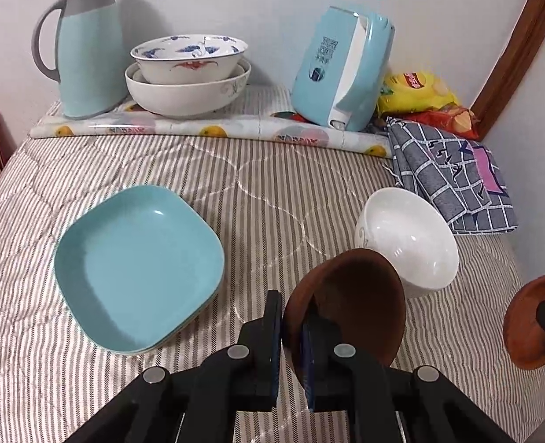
Can you tell me whether the white bowl near (412,241) or the surface at (422,352) is closer to the camera?

surface at (422,352)

I'd like the distance from the camera to the brown bowl near (355,303). Report lengths in inches. Number only.

4.8

Distance of the striped quilted cover near (205,179) from the lens? Report lengths in inches. Number only.

12.5

Estimate the camera's range to the surface at (78,341). Report lengths in inches. Number only.

7.2

How much distance separates the camera from the surface at (110,97)? Report lengths in inches. Number only.

14.2

